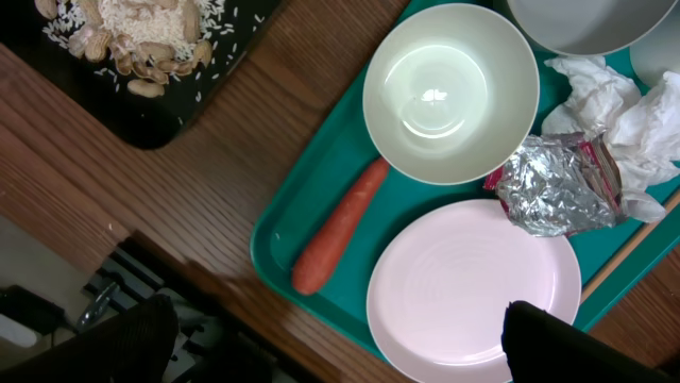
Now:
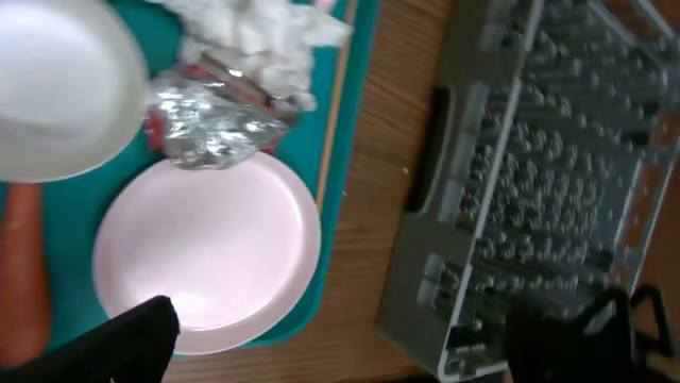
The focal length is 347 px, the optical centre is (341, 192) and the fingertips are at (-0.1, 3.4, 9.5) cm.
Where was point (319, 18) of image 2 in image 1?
out of view
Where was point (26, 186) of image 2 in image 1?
[384, 166]
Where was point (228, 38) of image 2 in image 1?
[600, 124]
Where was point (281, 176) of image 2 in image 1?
[559, 261]
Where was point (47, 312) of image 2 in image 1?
[334, 266]
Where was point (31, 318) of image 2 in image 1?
[327, 265]
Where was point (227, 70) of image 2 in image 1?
[608, 156]
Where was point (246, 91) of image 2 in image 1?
[610, 179]
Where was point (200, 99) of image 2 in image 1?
[541, 161]
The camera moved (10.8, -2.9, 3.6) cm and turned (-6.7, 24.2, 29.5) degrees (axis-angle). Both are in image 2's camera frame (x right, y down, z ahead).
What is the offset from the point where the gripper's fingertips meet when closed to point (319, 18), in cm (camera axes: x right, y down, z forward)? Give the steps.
In image 1: out of view, so can't triangulate
Depth: about 28.2 cm
Right of the camera = (x - centre x) * depth / focal length = (319 - 341) * 28.2 / 347 = -1.8 cm
Down from the camera = (y - centre y) * depth / focal length = (18 - 192) * 28.2 / 347 = -14.1 cm
From the fingertips = (right, down, depth) - fingertips = (-1.8, -14.1, 28.2) - (-0.1, 3.4, 9.5) = (-1.7, -17.5, 18.7) cm
Would closing now pinch that exact spot? no
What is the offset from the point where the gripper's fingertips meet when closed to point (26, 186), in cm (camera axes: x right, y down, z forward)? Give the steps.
In image 1: (384, 166)
Lens distortion: small
Corrected for the turn = (384, 166) rotated by (6.7, -24.2, -29.5) degrees = (209, 144)
Shift in x = 209 - 26 = 183 px
Pixels from centre = 209 - 341 = -132 px
Depth = (focal length * move right - pixels from centre * move ahead) / shift = (347 * 10.8 - (-132) * 3.6) / 183 = (3747.6 - (-475.2)) / 183 = 4222.8 / 183 = 23.1 cm
Right of the camera: about -21.3 cm
Down from the camera: about -0.4 cm
From the fingertips = (right, down, depth) - fingertips = (-21.3, -0.4, 23.1) - (-0.1, 3.4, 9.5) = (-21.2, -3.8, 13.6) cm
Would closing now pinch that exact spot? no
